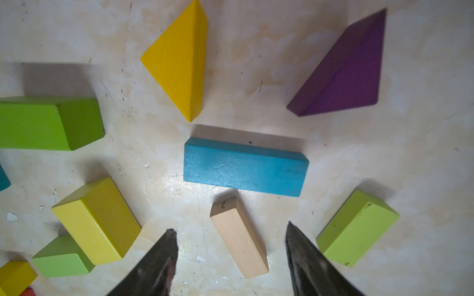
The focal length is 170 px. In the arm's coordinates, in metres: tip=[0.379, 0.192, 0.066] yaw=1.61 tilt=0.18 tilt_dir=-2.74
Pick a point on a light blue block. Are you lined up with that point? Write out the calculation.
Light blue block: at (221, 163)
Where the gripper would land: (236, 187)
Gap right in the picture ≈ -0.011 m
Gap up in the picture ≈ 0.027 m
Picture right, in the arm's axes = (cos(yaw), sin(yaw)) = (cos(1.61), sin(1.61)) = (-0.039, 0.999)
Picture up, in the arm's axes = (-sin(yaw), cos(yaw)) = (-0.999, -0.039)
Move = gap right · picture right + gap up · picture up = -0.011 · (-0.039, 0.999) + 0.027 · (-0.999, -0.039) = (-0.027, -0.012) m
Goal = tip + move = (0.379, 0.192) + (-0.027, -0.012) = (0.352, 0.180) m
Distance to move = √((-0.027)² + (-0.012)²) = 0.030 m
Lined up (within 0.02 m)? 0.030 ≥ 0.02, so no
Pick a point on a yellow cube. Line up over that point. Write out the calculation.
Yellow cube: at (94, 214)
Where the gripper would land: (236, 187)
Gap right in the picture ≈ -0.109 m
Gap up in the picture ≈ -0.011 m
Picture right, in the arm's axes = (cos(yaw), sin(yaw)) = (cos(1.61), sin(1.61)) = (-0.039, 0.999)
Picture up, in the arm's axes = (-sin(yaw), cos(yaw)) = (-0.999, -0.039)
Move = gap right · picture right + gap up · picture up = -0.109 · (-0.039, 0.999) + (-0.011) · (-0.999, -0.039) = (0.015, -0.108) m
Goal = tip + move = (0.379, 0.192) + (0.015, -0.108) = (0.394, 0.084) m
Distance to move = √(0.015² + (-0.108)²) = 0.109 m
Lined up to begin with (within 0.02 m)? 0.109 ≥ 0.02, so no
